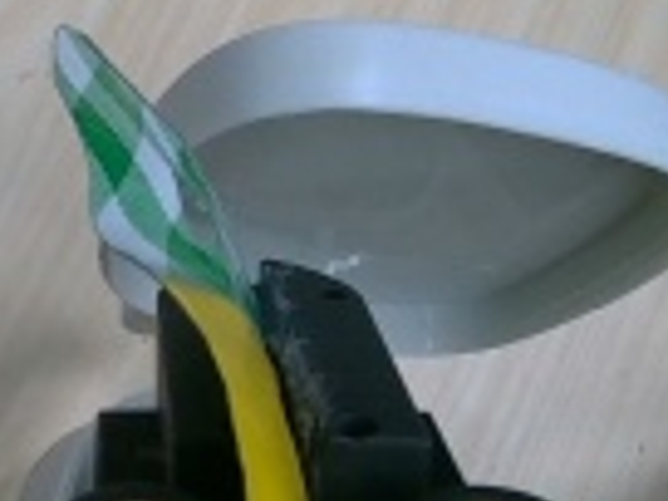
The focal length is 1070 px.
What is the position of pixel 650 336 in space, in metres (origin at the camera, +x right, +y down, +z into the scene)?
(0.097, 0.027, 0.352)

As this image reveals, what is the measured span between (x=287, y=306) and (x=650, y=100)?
5.3cm

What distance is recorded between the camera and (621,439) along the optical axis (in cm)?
33.6

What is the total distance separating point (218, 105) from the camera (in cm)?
11.9

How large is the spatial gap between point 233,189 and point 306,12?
204 mm

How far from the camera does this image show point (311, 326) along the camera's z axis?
0.099 m

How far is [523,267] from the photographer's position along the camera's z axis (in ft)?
0.573

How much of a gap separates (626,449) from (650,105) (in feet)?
0.733

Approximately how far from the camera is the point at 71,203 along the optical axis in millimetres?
286

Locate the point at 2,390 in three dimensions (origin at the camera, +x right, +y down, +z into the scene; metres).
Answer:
(-0.085, 0.036, 0.262)

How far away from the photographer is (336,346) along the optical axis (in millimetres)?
96

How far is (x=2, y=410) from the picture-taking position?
261 millimetres

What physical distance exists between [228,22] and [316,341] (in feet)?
0.799

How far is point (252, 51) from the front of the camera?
12.0cm

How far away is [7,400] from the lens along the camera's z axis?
10.33 inches

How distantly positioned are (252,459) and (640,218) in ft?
0.286

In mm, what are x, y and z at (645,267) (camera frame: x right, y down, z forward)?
(42, 3, 158)
